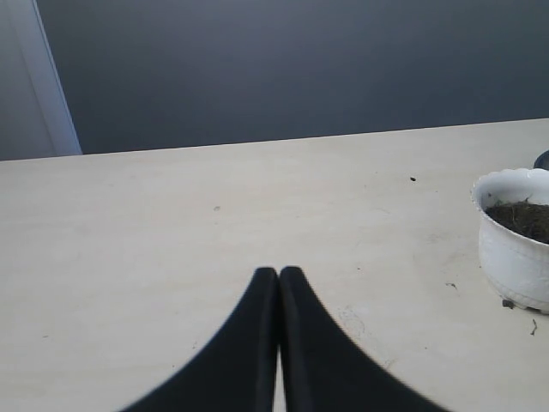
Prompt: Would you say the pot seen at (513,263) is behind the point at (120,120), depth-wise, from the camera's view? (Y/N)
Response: N

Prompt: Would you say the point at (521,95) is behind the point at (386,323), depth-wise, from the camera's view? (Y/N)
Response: Y

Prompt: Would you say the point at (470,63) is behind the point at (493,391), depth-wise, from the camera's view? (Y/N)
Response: Y

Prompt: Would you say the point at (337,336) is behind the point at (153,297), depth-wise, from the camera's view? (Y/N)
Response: N

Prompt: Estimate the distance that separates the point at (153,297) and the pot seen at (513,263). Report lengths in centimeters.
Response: 31.6 cm

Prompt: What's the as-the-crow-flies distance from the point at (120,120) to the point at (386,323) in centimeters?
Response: 80.9 cm

